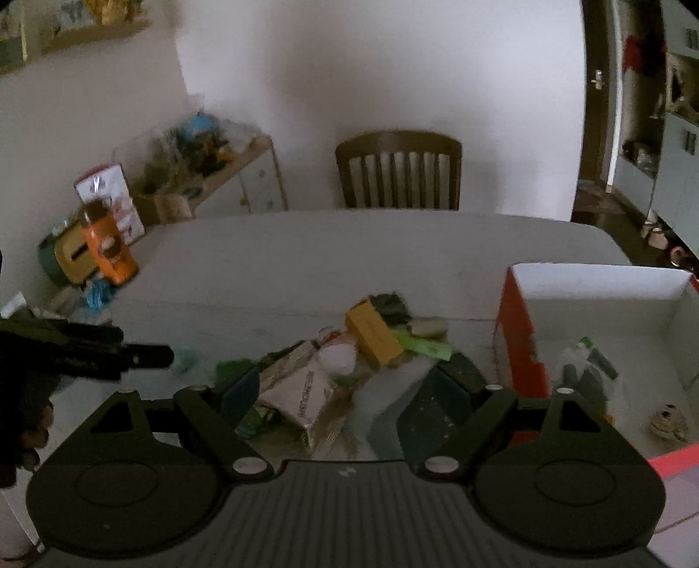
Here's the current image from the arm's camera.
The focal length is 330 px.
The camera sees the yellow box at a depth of 33.5 cm.
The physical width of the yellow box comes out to 3.7 cm.
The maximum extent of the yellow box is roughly 7.2 cm.
